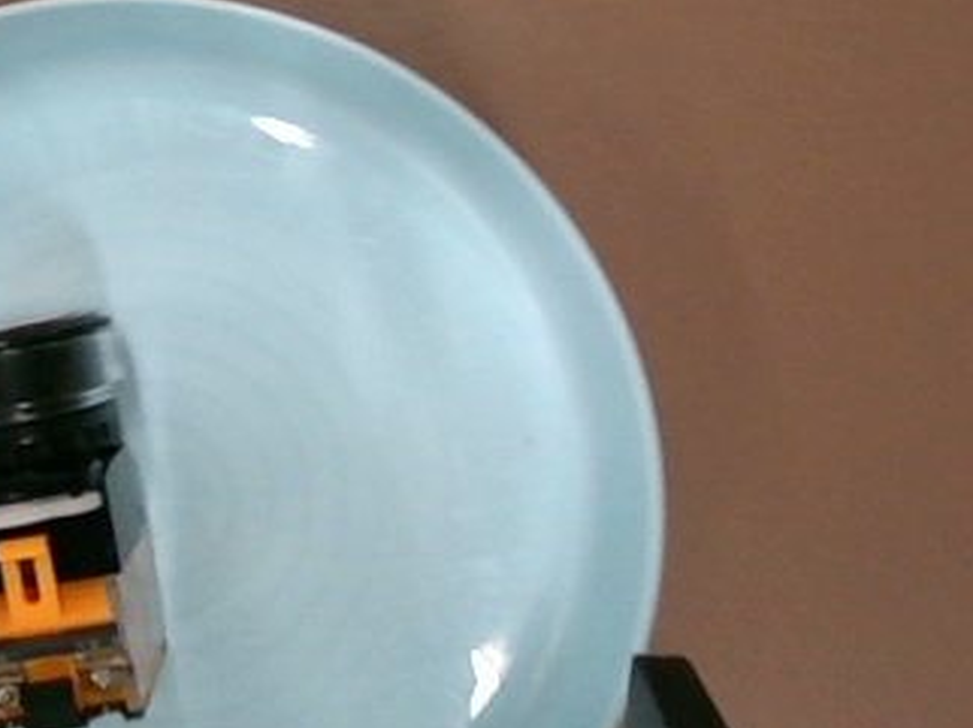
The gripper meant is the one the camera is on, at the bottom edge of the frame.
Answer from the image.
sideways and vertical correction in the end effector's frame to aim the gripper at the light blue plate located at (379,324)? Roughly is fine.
1 cm to the right, 5 cm up

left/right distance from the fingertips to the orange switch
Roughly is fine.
4 cm to the left

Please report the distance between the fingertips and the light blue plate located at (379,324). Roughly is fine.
8 cm

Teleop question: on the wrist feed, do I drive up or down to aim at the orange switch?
up

